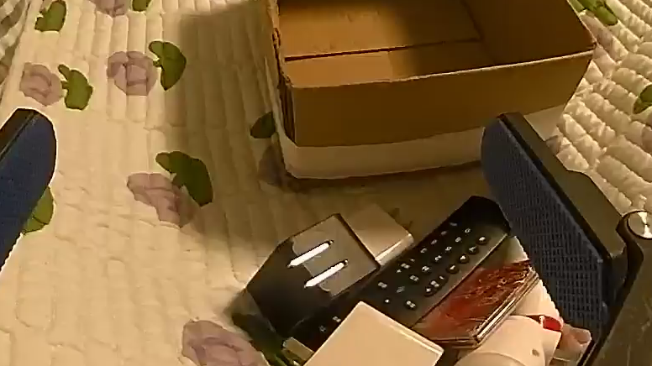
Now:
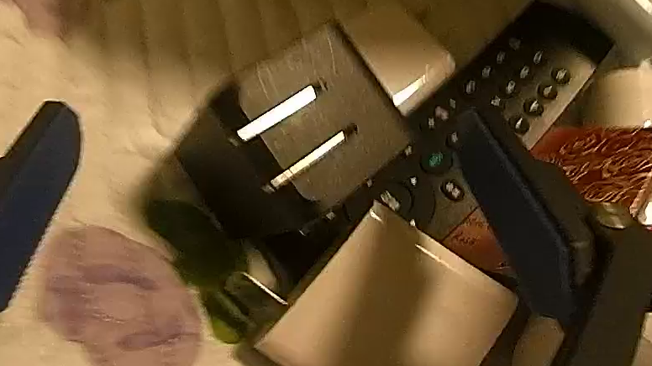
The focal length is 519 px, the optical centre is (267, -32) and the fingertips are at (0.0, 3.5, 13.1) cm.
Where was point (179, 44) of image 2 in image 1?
[247, 232]
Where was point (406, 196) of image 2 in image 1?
[382, 305]
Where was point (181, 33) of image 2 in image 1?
[248, 226]
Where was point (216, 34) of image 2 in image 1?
[269, 227]
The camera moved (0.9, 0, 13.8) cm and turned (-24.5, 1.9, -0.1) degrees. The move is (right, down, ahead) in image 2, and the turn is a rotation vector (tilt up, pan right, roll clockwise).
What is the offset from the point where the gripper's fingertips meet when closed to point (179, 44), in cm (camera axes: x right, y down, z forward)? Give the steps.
Match in image 1: (247, 232)
Lens distortion: too large to triangulate
Depth by eye ≈ 18.0 cm
Right of the camera = (x - centre x) · depth / focal length = (179 - 267) · 18.0 / 519 = -3.1 cm
Down from the camera = (y - centre y) · depth / focal length = (44 - (-32)) · 18.0 / 519 = 2.6 cm
From the fingertips = (right, down, depth) - fingertips = (-3.1, 2.6, 18.0) - (0.0, 3.5, 13.1) = (-3.1, -0.9, 4.9) cm
Between the fingers? no
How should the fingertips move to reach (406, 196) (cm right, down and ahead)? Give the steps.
Match in image 1: (382, 305)
Lens distortion: too large to triangulate
Depth by eye ≈ 14.6 cm
Right of the camera ≈ 4.3 cm
Down from the camera ≈ 7.1 cm
From the fingertips = (right, down, depth) - fingertips = (4.3, 7.1, 14.6) - (0.0, 3.5, 13.1) = (4.3, 3.6, 1.5) cm
Between the fingers? no
